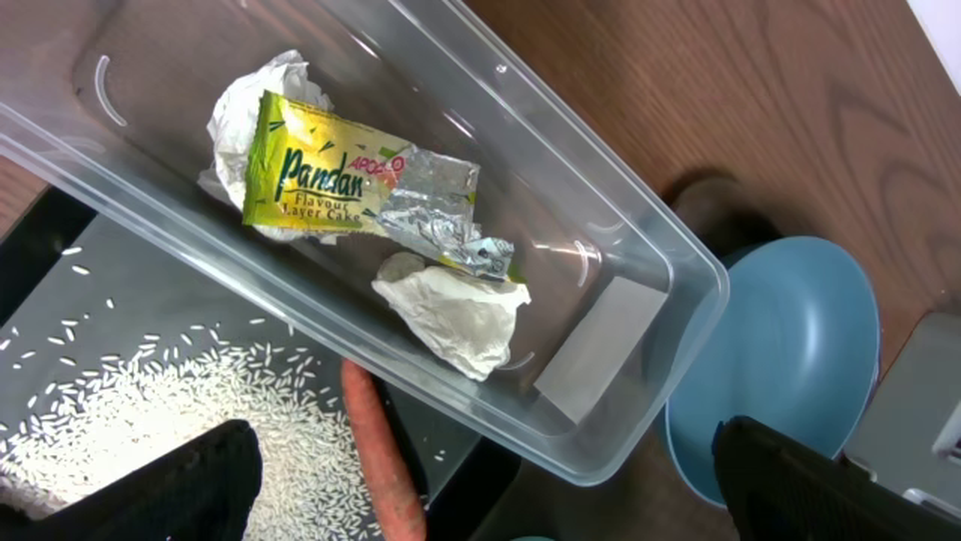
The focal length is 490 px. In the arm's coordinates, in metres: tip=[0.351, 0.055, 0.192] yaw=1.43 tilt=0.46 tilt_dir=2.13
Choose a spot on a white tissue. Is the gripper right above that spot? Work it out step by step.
White tissue: pixel (455, 307)
Where the gripper would land: (358, 276)
Error right in the picture ≈ 0.047 m
Error up in the picture ≈ -0.013 m
Picture right, in the arm's axes = (cos(yaw), sin(yaw)) = (cos(1.43), sin(1.43)) = (0.140, 0.990)
Picture up, in the arm's axes = (-sin(yaw), cos(yaw)) = (-0.990, 0.140)
Move = error right × picture right + error up × picture up = 0.047 × (0.140, 0.990) + (-0.013) × (-0.990, 0.140) = (0.019, 0.045) m
Goal = tip + move = (0.351, 0.055) + (0.019, 0.045) = (0.370, 0.100) m
Length of the move = √(0.019² + 0.045²) = 0.049 m
Lined up (within 0.02 m)? 0.049 ≥ 0.02, so no
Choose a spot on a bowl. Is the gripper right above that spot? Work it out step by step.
Bowl: pixel (783, 370)
Where the gripper would land: (358, 276)
Error right in the picture ≈ 0.343 m
Error up in the picture ≈ -0.096 m
Picture right, in the arm's axes = (cos(yaw), sin(yaw)) = (cos(1.43), sin(1.43)) = (0.140, 0.990)
Picture up, in the arm's axes = (-sin(yaw), cos(yaw)) = (-0.990, 0.140)
Move = error right × picture right + error up × picture up = 0.343 × (0.140, 0.990) + (-0.096) × (-0.990, 0.140) = (0.143, 0.326) m
Goal = tip + move = (0.351, 0.055) + (0.143, 0.326) = (0.494, 0.381) m
Length of the move = √(0.143² + 0.326²) = 0.356 m
Lined up (within 0.02 m)? 0.356 ≥ 0.02, so no
